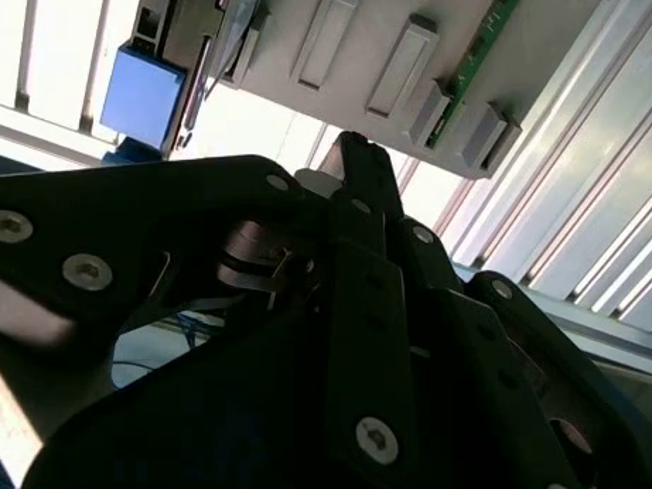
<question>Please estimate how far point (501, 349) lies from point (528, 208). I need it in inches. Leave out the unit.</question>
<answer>11.7</answer>
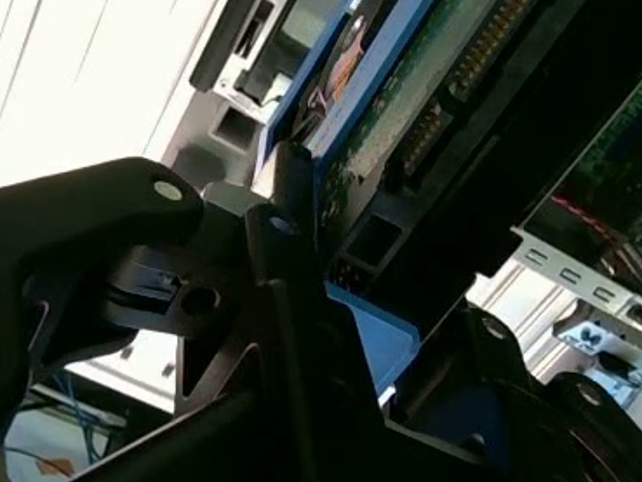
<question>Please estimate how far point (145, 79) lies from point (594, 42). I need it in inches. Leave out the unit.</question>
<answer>16.1</answer>
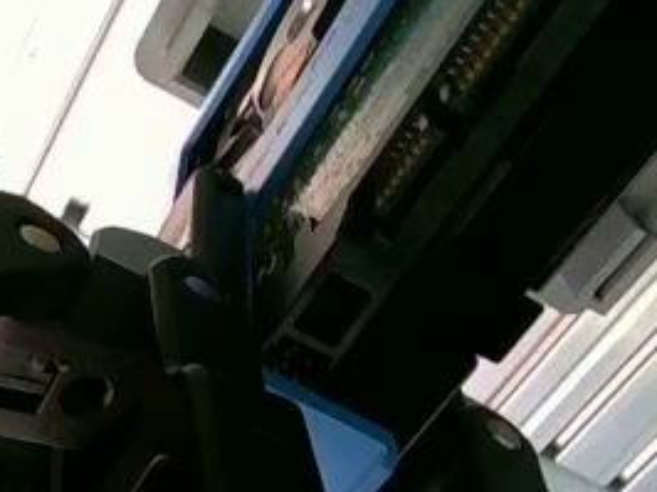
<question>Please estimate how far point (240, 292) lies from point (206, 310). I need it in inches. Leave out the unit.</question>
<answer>0.4</answer>
